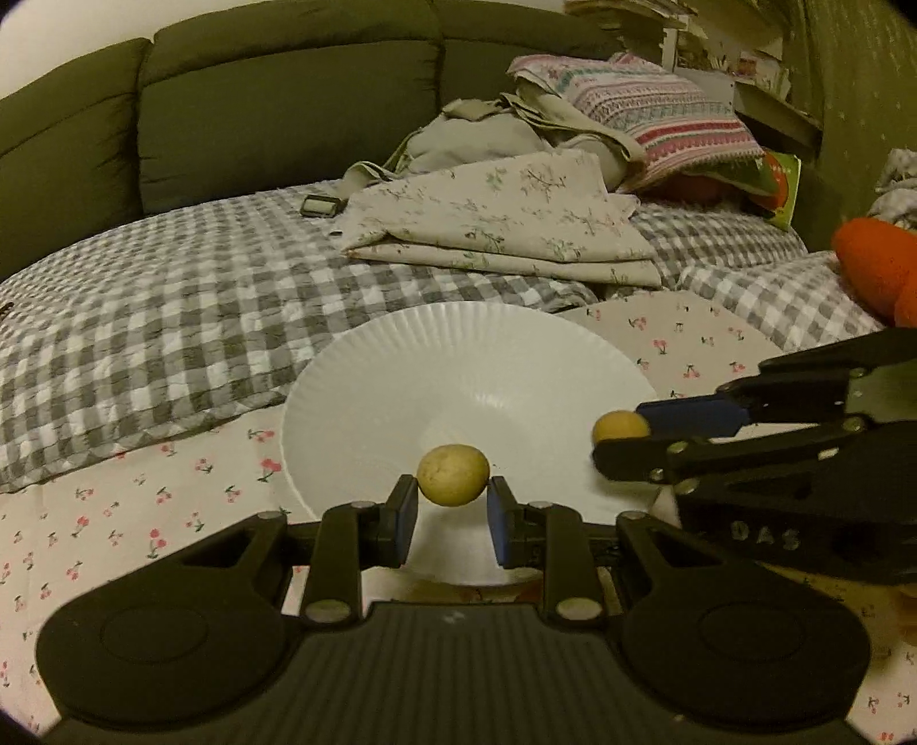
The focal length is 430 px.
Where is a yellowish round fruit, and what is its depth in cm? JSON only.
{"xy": [453, 474], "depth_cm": 14.2}
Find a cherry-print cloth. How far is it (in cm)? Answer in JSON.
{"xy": [211, 474], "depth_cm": 22.7}
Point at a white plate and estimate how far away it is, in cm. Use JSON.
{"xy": [517, 384], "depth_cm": 28.0}
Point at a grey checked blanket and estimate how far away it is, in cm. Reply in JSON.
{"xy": [179, 321], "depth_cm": 26.2}
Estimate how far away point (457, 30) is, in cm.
64.5
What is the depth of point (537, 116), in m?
0.573
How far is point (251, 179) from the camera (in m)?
0.595
